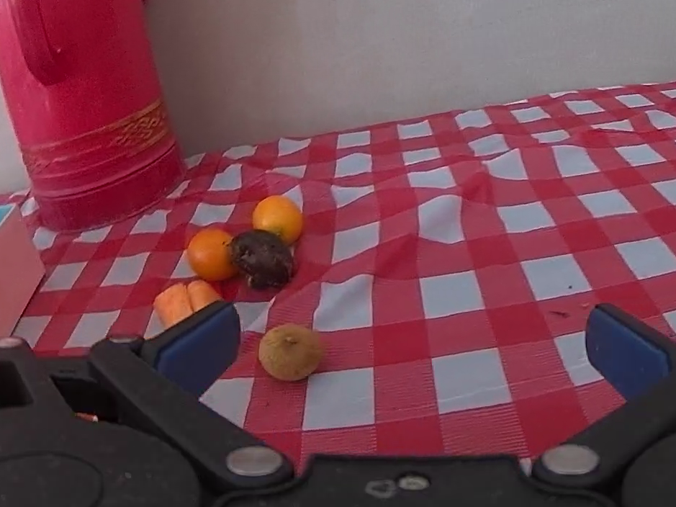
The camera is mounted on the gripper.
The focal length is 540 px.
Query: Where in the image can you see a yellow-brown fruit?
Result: (291, 351)
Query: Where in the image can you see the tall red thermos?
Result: (75, 31)
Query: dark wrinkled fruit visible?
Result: Yes
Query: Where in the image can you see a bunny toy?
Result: The camera can't see the bunny toy from here.
